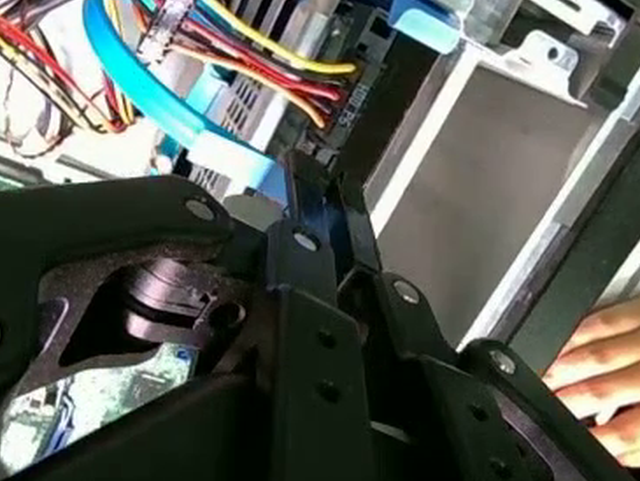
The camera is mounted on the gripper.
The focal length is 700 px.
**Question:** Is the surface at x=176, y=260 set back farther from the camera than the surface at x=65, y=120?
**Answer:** no

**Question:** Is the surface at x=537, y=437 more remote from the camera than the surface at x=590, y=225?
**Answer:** no

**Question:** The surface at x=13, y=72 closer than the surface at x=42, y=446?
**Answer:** yes

